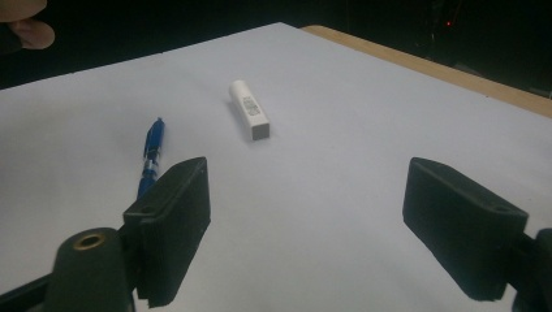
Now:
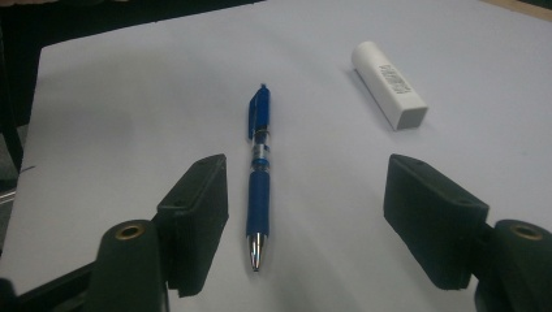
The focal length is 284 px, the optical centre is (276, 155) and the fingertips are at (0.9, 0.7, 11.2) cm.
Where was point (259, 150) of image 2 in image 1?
[149, 163]
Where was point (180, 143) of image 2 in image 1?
[90, 168]
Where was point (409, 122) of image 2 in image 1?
[260, 135]
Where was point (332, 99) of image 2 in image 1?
[212, 123]
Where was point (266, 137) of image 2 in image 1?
[156, 155]
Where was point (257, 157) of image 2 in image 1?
[146, 169]
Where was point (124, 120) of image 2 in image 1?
[42, 156]
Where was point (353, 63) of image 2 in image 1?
[230, 95]
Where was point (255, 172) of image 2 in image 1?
[144, 178]
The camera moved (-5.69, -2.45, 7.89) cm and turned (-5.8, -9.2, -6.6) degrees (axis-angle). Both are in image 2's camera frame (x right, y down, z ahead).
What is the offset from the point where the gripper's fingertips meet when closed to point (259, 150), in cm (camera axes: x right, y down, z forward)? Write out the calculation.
In image 1: (149, 163)
Lens distortion: small
Without the rotation = (149, 163) rotated by (5.8, 9.2, 6.6) degrees = (202, 123)
Parallax in x = 202 - 259 = -57 px
Pixels from centre = 202 - 276 = -74 px
Depth = (focal length · move right - pixels from centre · move ahead) / parallax = (284 · (-5.69) - (-74) · 7.89) / (-57) = (-1615.96 - (-583.86)) / (-57) = -1032.1 / (-57) = 18.1 cm
Right of the camera = (x - centre x) · depth / focal length = (259 - 276) · 18.1 / 284 = -1.1 cm
Down from the camera = (y - centre y) · depth / focal length = (150 - 155) · 18.1 / 284 = -0.3 cm
From the fingertips = (right, down, depth) - fingertips = (-1.1, -0.3, 18.1) - (0.9, 0.7, 11.2) = (-2.0, -1.0, 6.9) cm
If I closed now, would that point be between the fingertips? no
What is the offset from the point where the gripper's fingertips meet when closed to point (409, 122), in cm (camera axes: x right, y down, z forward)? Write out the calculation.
In image 1: (260, 135)
Lens distortion: small
Without the rotation = (260, 135) rotated by (5.8, 9.2, 6.6) degrees = (310, 107)
Parallax in x = 310 - 409 = -99 px
Pixels from centre = 310 - 276 = 34 px
Depth = (focal length · move right - pixels from centre · move ahead) / parallax = (284 · (-5.69) - 34 · 7.89) / (-99) = (-1615.96 - 268.26) / (-99) = -1884.22 / (-99) = 19.0 cm
Right of the camera = (x - centre x) · depth / focal length = (409 - 276) · 19.0 / 284 = 8.9 cm
Down from the camera = (y - centre y) · depth / focal length = (122 - 155) · 19.0 / 284 = -2.2 cm
From the fingertips = (right, down, depth) - fingertips = (8.9, -2.2, 19.0) - (0.9, 0.7, 11.2) = (8.0, -2.9, 7.8) cm
If I closed now, would that point be between the fingertips? no
